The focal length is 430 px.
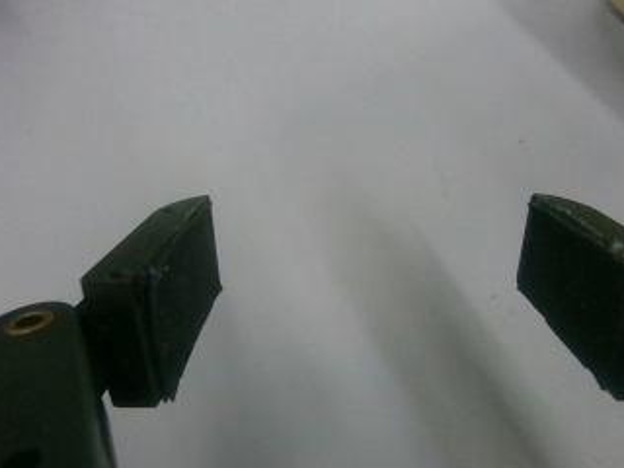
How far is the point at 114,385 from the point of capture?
75 mm

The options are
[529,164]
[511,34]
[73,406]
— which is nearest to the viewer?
[73,406]

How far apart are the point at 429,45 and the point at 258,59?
7.6 cm

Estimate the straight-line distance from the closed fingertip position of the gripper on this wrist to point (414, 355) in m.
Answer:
0.04

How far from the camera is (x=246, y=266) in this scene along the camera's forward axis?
0.16 meters

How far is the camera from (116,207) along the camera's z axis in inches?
7.02

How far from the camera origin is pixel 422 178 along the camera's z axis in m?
0.16

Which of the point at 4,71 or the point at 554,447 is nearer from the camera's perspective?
the point at 554,447

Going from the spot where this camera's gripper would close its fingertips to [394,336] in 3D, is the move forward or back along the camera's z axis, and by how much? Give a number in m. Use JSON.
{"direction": "forward", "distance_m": 0.027}

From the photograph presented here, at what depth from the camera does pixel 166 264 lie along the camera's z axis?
7.7 cm

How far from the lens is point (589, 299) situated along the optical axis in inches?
3.01

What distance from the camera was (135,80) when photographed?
0.667 ft

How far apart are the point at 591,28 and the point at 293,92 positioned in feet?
0.41

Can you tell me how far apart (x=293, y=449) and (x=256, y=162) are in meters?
0.11

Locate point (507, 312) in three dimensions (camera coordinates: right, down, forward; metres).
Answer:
(0.064, 0.026, 0.133)

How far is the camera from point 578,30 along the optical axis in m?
0.17

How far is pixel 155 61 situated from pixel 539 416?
21.4 centimetres

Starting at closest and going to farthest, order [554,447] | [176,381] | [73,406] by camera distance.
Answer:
[73,406] → [176,381] → [554,447]

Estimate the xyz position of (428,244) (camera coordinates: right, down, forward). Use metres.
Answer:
(0.041, 0.004, 0.147)

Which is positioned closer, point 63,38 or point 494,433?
point 494,433

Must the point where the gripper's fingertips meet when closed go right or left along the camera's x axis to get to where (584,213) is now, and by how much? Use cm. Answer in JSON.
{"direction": "right", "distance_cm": 4.0}

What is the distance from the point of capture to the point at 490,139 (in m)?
0.16

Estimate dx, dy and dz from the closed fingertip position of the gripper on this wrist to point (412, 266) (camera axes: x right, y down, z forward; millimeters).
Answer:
(19, 5, 34)

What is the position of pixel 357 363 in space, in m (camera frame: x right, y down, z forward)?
(0.015, 0.042, 0.138)

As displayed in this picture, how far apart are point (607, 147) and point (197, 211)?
0.474 feet
